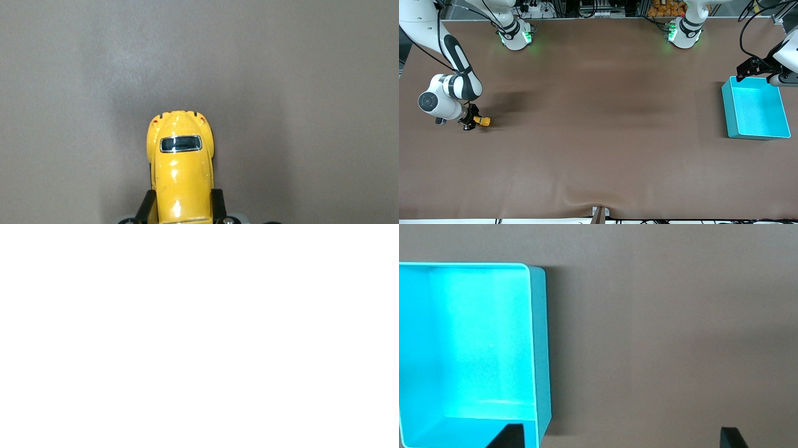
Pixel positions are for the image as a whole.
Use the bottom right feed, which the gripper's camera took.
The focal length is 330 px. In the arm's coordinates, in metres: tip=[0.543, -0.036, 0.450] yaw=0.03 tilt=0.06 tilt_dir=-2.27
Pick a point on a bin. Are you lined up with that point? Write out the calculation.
Bin: pixel (540, 343)
Going straight down, the gripper lands at: (648, 320)
Error right in the picture ≈ -0.189 m
Error up in the picture ≈ -0.031 m
Picture right, in the arm's axes = (cos(yaw), sin(yaw)) = (cos(0.03), sin(0.03)) = (1.000, 0.030)
Picture up, in the arm's axes = (-sin(yaw), cos(yaw)) = (-0.030, 1.000)
Move = error right × picture right + error up × picture up = -0.189 × (1.000, 0.030) + (-0.031) × (-0.030, 1.000) = (-0.188, -0.037) m
Goal = tip + move = (0.543, -0.036) + (-0.188, -0.037) = (0.355, -0.073) m
Length of the move = √((-0.188)² + (-0.037)²) = 0.192 m
Lined up (within 0.02 m)? 0.192 ≥ 0.02, so no
